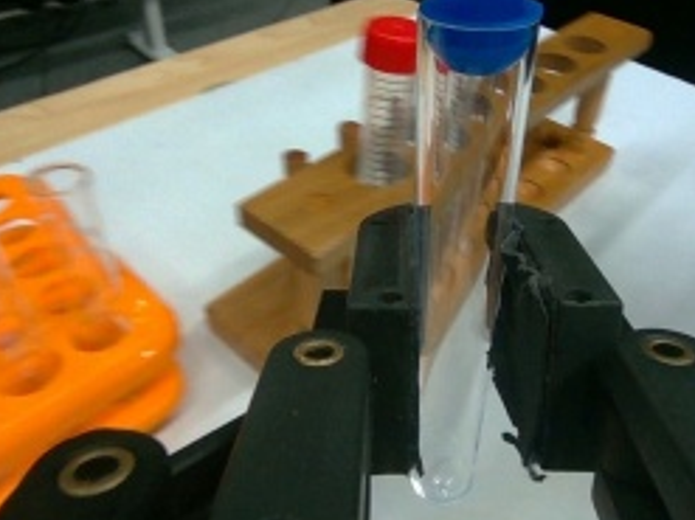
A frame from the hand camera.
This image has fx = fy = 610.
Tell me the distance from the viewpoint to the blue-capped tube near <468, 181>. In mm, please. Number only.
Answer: 66
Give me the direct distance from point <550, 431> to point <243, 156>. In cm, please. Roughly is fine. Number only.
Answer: 31
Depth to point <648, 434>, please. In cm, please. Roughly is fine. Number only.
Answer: 6
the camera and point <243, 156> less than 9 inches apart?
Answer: Nope
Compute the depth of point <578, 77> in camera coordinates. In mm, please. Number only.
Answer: 262
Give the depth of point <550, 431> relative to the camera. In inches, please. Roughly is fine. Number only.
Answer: 3
